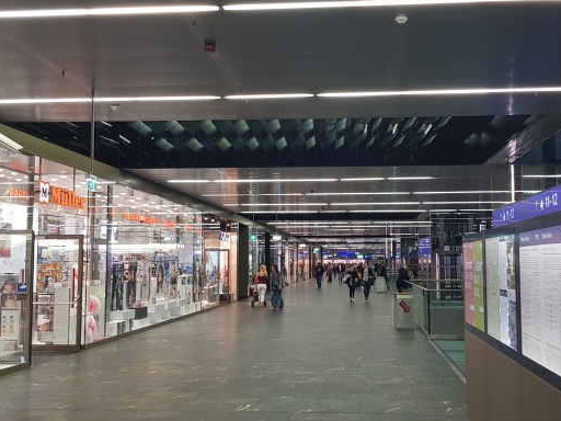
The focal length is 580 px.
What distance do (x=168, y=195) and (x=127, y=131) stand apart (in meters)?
4.57

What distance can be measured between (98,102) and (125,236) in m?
6.43

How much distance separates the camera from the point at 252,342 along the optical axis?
12.3 m

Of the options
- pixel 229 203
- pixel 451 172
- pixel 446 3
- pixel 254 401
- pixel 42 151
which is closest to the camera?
pixel 446 3

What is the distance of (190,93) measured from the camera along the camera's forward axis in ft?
25.7

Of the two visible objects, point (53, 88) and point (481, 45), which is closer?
point (481, 45)

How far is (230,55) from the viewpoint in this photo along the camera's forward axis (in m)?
6.30

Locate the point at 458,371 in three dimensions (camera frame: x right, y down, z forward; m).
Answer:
(2.71, 2.44, 8.62)

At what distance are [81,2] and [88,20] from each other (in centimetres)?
36

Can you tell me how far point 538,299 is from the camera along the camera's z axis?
142 inches

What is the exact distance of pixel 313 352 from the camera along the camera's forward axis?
1077 cm

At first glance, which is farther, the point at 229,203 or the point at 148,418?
the point at 229,203

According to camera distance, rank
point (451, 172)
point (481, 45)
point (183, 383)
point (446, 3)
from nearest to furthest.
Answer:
point (446, 3) < point (481, 45) < point (183, 383) < point (451, 172)

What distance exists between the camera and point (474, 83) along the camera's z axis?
7168 millimetres

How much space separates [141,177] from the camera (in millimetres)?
14982

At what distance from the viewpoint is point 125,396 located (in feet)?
24.9

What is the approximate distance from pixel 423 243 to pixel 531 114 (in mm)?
23121

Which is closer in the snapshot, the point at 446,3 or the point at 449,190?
the point at 446,3

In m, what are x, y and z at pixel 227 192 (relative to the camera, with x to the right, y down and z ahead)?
(-1.60, -0.55, 17.66)

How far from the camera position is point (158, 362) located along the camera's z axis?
10178 millimetres

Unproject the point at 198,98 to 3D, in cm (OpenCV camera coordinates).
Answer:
(-112, -155, 800)

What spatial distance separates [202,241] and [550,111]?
14194 mm

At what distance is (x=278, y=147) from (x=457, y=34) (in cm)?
785
